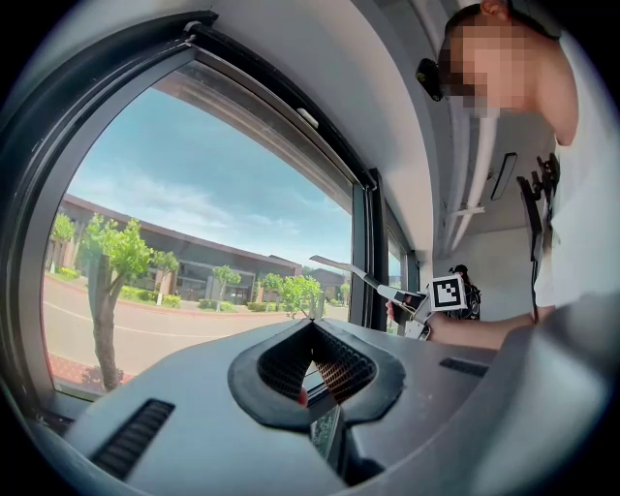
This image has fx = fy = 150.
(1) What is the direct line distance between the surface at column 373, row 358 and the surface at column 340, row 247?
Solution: ~51.5 cm
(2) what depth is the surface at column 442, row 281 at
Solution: I'd estimate 22.6 cm.
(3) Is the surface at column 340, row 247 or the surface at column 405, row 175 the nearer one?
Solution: The surface at column 340, row 247 is nearer the lens.
